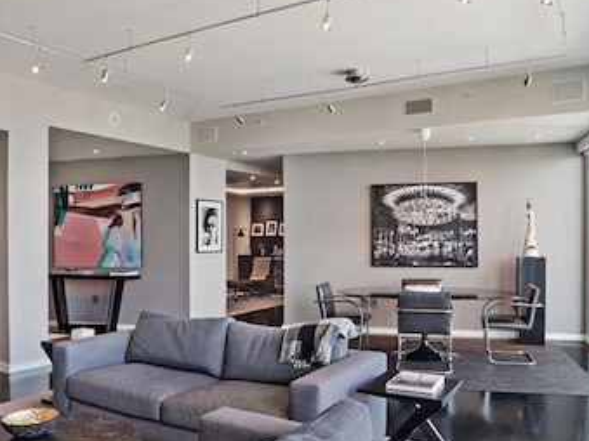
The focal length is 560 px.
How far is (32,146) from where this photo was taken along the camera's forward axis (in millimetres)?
6162

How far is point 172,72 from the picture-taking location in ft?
19.7

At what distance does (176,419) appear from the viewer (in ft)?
11.2

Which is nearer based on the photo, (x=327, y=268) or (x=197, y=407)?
(x=197, y=407)

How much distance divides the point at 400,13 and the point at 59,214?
680 cm

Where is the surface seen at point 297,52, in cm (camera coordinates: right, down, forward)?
(3, -160, 540)

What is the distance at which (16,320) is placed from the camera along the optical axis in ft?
19.5

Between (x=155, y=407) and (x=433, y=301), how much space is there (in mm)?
3429

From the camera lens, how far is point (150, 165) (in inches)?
345

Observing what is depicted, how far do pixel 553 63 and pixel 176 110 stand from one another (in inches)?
185

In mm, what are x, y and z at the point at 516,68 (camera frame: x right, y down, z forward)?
(2332, -1595, 6023)

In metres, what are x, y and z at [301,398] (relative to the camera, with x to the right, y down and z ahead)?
(0.04, 1.00, 3.11)

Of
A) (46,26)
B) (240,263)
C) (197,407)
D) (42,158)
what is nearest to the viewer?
(197,407)

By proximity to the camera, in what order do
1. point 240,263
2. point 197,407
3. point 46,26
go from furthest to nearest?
1. point 240,263
2. point 46,26
3. point 197,407

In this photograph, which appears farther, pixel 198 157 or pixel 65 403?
pixel 198 157

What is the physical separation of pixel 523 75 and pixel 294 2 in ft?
10.9

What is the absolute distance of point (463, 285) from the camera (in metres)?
8.33

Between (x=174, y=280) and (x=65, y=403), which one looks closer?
(x=65, y=403)

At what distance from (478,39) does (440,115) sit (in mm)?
1736

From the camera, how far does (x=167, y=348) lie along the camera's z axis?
13.8 ft

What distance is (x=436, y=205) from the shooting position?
844 cm

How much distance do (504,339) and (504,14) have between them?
4940 millimetres

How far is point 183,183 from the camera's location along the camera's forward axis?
851 cm
